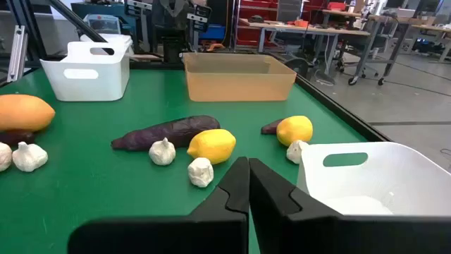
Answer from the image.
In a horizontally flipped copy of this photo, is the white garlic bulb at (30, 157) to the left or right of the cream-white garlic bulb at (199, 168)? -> right
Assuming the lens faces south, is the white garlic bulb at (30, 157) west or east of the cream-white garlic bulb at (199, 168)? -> east
